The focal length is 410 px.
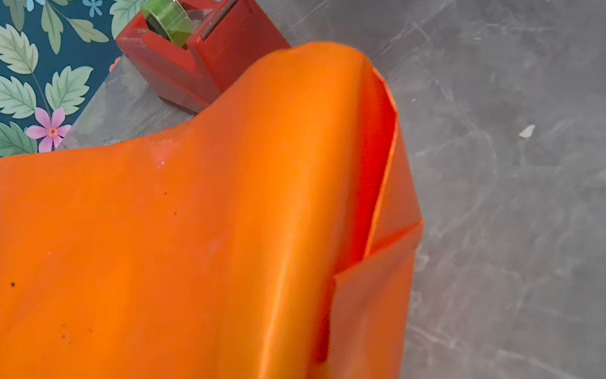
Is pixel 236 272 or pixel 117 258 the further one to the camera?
pixel 117 258

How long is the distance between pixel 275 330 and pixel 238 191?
0.109ft

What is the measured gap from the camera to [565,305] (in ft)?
0.461

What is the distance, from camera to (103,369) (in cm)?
9.8

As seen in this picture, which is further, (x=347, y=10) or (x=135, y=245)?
(x=347, y=10)

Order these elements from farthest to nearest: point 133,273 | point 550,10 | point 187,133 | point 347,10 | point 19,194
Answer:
point 347,10 > point 550,10 > point 19,194 > point 187,133 > point 133,273

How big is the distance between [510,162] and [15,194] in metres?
0.208

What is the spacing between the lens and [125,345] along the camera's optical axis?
99mm

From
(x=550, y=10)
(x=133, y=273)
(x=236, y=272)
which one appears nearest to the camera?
(x=236, y=272)

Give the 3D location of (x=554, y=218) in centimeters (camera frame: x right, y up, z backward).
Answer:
(8.0, -0.9, -15.7)

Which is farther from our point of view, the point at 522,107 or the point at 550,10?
the point at 550,10

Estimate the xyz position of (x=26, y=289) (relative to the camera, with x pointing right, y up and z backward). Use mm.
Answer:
(-102, -35, -134)

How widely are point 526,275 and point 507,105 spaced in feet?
0.239

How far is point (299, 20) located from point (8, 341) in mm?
285

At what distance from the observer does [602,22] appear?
195 mm

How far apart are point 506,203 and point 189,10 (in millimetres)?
227

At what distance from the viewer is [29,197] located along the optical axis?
0.163m

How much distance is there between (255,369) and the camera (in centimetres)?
7.5

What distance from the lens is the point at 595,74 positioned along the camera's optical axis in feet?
0.598

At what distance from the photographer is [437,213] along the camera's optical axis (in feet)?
0.579

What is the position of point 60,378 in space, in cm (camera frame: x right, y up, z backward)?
(-6.9, -5.0, -10.4)

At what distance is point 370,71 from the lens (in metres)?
0.104

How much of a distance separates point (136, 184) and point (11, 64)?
1.414 feet
